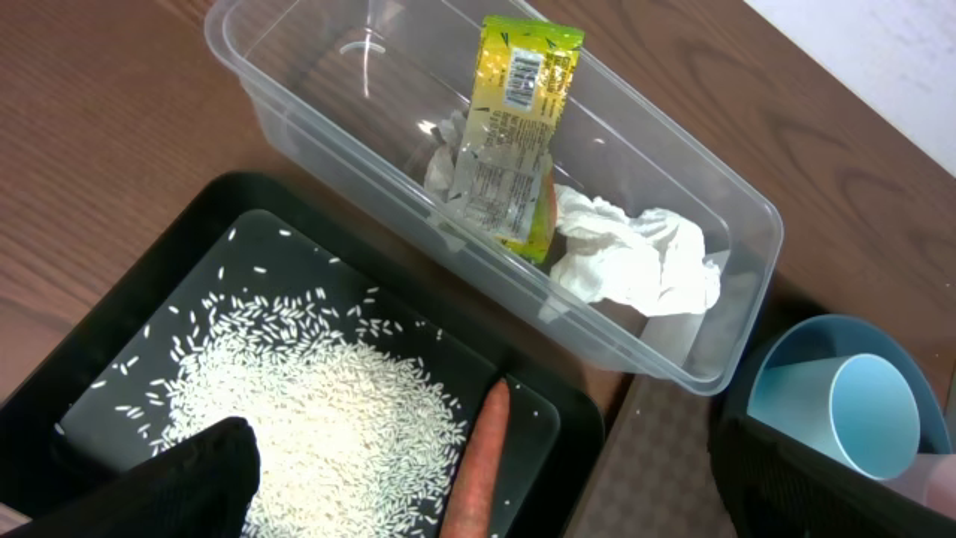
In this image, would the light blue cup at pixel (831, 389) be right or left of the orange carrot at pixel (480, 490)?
Right

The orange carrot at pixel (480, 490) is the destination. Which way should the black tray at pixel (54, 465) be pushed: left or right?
Right

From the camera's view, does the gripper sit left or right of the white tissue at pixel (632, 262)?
Left

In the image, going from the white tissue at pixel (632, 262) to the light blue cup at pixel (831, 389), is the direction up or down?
Down

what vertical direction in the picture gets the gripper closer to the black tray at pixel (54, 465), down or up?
Down

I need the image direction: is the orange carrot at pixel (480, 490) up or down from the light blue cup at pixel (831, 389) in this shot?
Down

